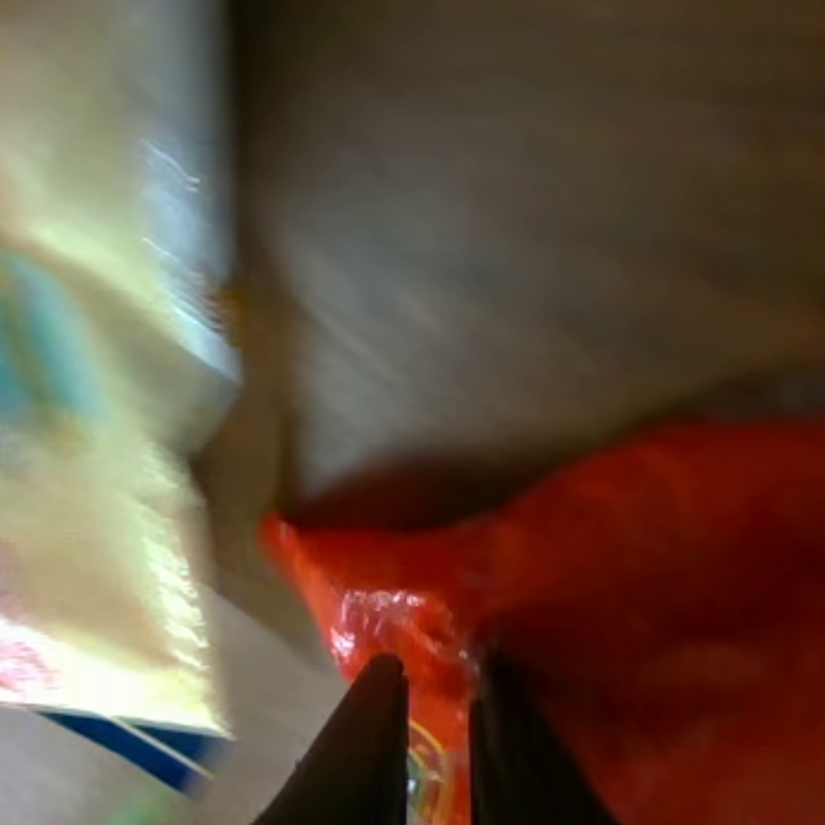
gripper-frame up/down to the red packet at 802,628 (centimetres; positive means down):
-1.5
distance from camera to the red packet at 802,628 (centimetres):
8.4
